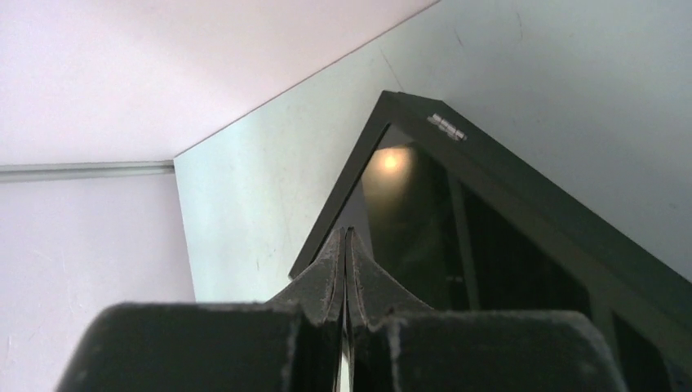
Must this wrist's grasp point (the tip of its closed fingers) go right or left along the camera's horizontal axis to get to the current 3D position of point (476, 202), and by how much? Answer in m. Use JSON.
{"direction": "right", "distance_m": 0.092}

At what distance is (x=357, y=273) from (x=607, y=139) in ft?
0.879

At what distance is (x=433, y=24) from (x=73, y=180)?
2.682ft

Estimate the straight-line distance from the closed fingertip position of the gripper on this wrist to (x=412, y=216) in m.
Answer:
0.151

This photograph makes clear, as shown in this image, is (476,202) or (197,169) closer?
(476,202)

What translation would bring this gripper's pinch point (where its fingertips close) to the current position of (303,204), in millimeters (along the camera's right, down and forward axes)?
(-67, -4, 381)

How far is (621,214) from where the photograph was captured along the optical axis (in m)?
0.266

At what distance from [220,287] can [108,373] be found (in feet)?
2.605

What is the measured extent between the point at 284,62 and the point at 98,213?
0.637 meters

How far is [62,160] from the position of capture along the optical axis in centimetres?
73.0

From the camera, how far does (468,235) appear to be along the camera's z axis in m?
0.257

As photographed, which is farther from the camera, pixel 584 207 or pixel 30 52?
pixel 30 52

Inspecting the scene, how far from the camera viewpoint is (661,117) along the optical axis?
0.244 meters

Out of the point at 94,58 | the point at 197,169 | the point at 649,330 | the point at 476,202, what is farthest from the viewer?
the point at 197,169

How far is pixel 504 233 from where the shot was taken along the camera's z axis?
239mm

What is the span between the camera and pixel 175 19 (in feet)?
1.034

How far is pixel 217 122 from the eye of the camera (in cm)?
63.6

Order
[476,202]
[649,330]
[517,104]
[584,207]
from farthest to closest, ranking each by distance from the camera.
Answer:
[517,104]
[584,207]
[476,202]
[649,330]

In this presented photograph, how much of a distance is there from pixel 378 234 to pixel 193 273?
69.2 cm

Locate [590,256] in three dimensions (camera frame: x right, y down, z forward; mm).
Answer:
(142, 36, 205)

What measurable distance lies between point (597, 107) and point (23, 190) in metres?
0.962

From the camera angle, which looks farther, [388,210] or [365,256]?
[388,210]

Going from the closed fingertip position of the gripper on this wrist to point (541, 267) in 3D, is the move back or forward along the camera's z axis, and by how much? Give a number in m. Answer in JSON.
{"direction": "forward", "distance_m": 0.075}

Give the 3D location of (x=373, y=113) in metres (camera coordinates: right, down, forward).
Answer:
(0.021, -0.071, 0.303)

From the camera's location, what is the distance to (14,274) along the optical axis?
0.686 meters

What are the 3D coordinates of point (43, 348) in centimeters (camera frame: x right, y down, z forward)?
(-61.5, 30.6, 70.2)

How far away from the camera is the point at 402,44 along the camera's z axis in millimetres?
382
